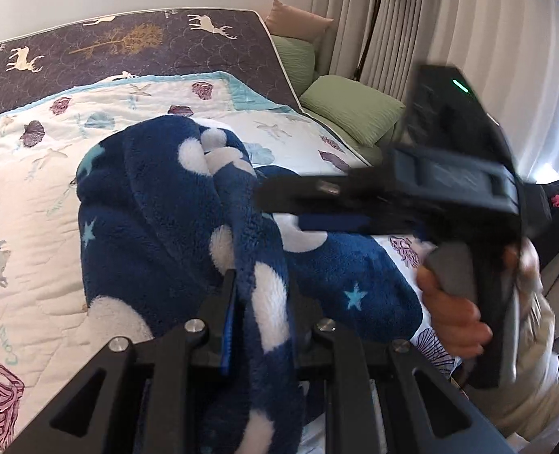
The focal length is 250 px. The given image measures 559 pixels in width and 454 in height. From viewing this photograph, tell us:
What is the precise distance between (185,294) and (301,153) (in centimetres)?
49.4

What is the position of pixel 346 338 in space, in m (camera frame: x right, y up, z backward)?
(0.022, -0.036, -0.074)

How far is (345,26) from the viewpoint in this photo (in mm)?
1120

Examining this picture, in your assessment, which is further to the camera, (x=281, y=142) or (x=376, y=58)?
(x=376, y=58)

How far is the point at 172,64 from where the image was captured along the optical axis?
2.668ft

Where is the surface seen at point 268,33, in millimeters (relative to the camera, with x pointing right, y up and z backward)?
(-37, 1062, -1079)

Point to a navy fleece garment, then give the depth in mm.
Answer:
[173, 219], 123 mm

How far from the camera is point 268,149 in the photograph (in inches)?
19.43

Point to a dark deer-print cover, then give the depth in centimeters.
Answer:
[107,49], 66.4 centimeters

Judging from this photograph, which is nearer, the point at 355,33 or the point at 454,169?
the point at 454,169

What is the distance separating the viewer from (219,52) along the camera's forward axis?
36.50 inches

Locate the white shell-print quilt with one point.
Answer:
(27,212)

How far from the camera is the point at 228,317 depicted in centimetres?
8.4

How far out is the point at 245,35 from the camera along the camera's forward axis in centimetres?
100.2

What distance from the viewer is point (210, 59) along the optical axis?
90.3 centimetres

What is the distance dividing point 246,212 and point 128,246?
0.227 ft

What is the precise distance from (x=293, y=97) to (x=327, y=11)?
0.82 meters

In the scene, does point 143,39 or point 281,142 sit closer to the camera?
point 281,142

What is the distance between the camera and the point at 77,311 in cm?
17.4

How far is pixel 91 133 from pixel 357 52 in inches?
56.21
